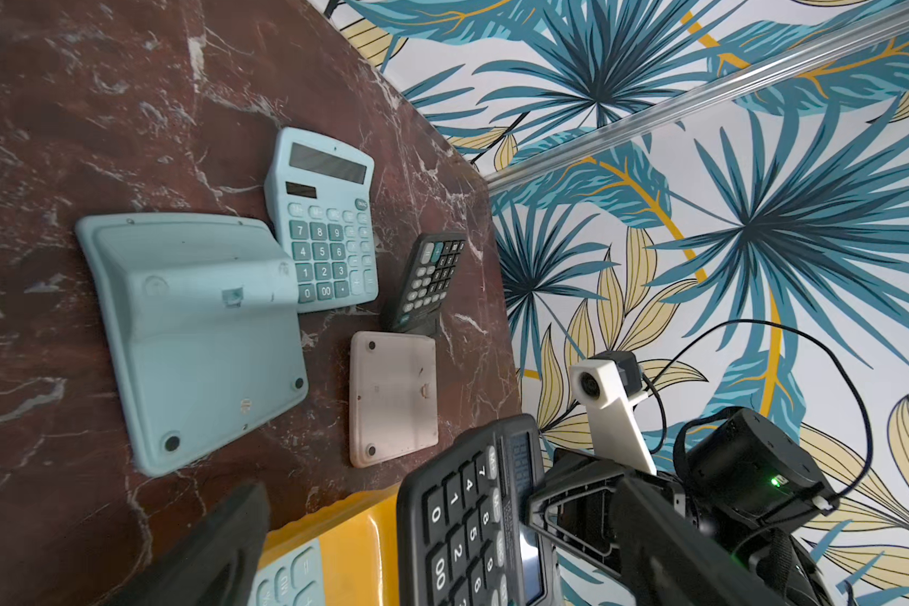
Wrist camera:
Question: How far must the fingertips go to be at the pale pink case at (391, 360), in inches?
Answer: 11.5

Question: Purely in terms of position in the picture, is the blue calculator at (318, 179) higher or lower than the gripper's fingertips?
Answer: higher

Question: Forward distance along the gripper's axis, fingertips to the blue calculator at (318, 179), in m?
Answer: 0.284

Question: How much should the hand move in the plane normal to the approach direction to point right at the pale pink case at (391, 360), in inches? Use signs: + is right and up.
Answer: (-1.9, -5.7)

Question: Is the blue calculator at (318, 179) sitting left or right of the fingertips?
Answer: left

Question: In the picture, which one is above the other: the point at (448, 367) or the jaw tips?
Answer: the point at (448, 367)

